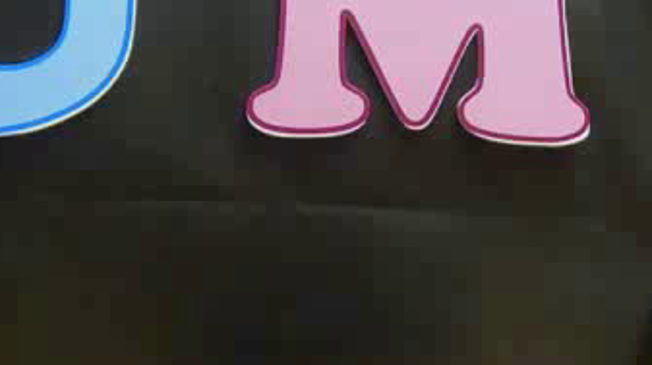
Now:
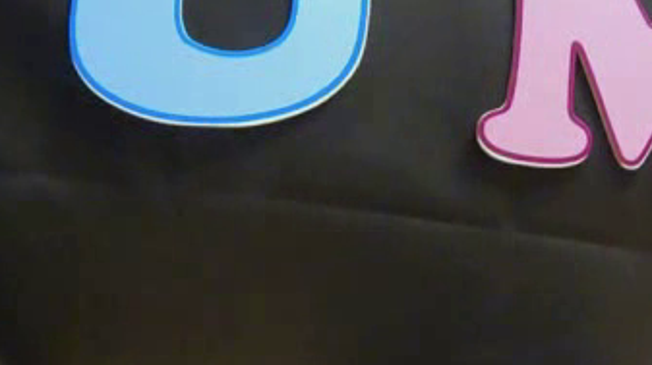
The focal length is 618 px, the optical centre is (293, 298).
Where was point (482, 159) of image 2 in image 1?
[256, 136]
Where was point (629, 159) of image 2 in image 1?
[414, 119]
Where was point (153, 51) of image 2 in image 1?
out of view
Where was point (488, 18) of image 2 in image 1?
out of view
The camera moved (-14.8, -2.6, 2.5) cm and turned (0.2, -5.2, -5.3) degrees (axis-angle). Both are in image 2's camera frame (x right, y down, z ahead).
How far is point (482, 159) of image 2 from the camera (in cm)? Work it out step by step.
In image 1: (256, 136)
Lens distortion: too large to triangulate
Depth ≈ 56.2 cm
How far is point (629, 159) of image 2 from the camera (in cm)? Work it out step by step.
In image 1: (414, 119)
Lens distortion: too large to triangulate
Depth ≈ 55.0 cm
